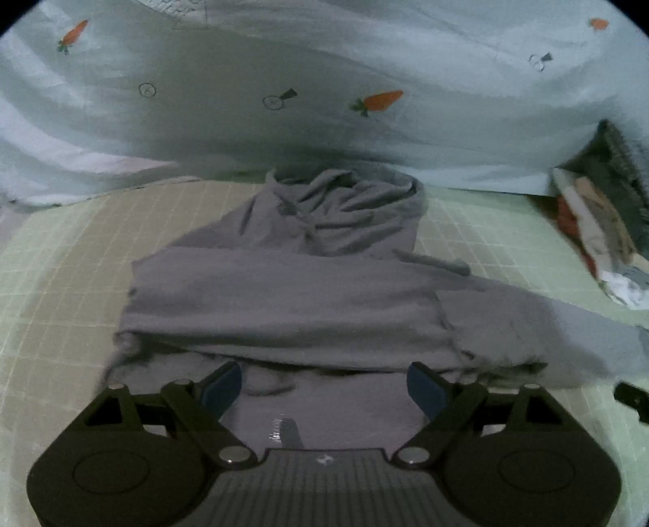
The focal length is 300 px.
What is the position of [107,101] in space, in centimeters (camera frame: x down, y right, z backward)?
(-28.3, -32.9, -30.7)

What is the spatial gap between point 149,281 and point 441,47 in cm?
44.9

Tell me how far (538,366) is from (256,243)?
13.02 inches

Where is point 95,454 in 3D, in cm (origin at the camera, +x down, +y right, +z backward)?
(3.8, -5.1, -4.5)

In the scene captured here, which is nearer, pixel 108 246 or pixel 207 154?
pixel 108 246

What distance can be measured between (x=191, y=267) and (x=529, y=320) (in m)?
0.39

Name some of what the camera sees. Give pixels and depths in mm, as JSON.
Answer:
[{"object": "sheet", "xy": [446, 81], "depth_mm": 319}]

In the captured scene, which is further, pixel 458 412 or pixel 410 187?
pixel 410 187

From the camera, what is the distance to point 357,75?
0.32 meters

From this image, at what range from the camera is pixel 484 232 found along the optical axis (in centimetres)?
42.7

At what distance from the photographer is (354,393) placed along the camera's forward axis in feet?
0.70

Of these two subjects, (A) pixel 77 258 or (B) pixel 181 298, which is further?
(A) pixel 77 258

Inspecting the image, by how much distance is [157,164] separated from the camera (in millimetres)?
417

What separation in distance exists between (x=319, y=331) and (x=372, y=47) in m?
0.34

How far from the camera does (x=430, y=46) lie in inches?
10.94

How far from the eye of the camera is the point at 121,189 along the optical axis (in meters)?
0.42

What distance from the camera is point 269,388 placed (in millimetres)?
212

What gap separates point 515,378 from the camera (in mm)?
240
